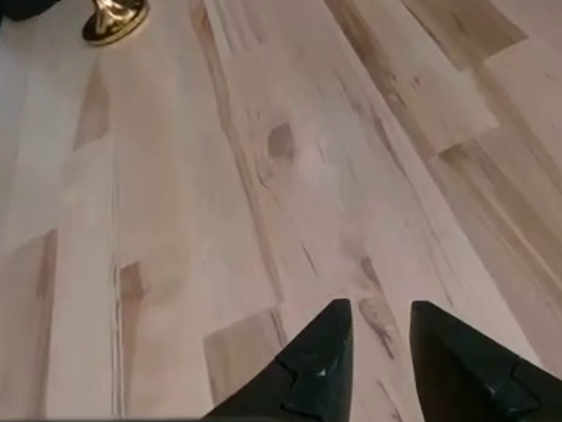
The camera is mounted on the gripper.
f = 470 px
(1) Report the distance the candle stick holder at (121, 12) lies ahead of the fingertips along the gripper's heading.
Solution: approximately 36.7 cm
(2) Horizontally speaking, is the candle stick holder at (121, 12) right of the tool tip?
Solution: nope
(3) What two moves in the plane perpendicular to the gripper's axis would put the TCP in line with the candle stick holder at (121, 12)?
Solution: left by 21.4 cm; up by 10.4 cm
